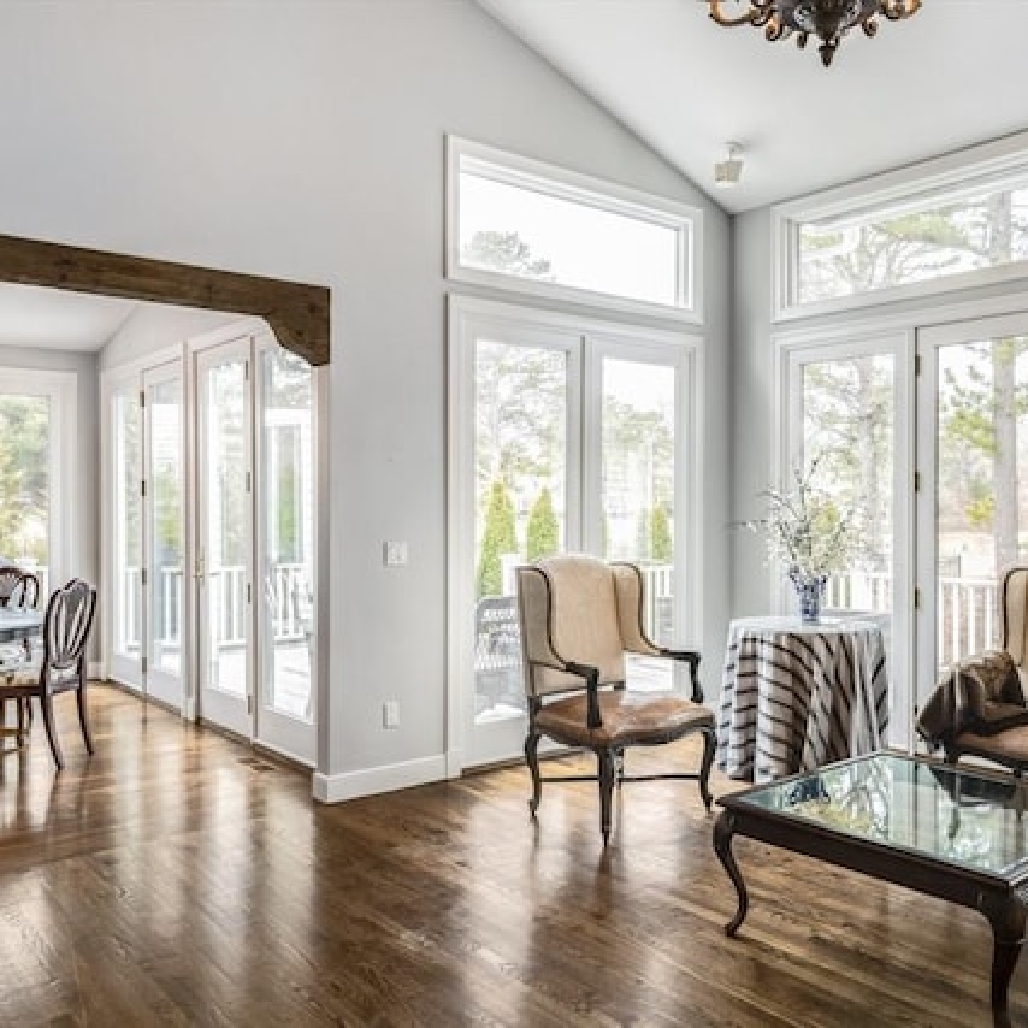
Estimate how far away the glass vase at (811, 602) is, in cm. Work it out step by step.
Edges: (808, 575), (808, 623)
Physical span ≈ 23.2 cm
Span in pixels = 623 − 575 = 48 px
Focal length ≈ 990 px
Distance = focal length × physical span ÷ span in pixels = 990 × 23.2 ÷ 48 = 478.5 cm
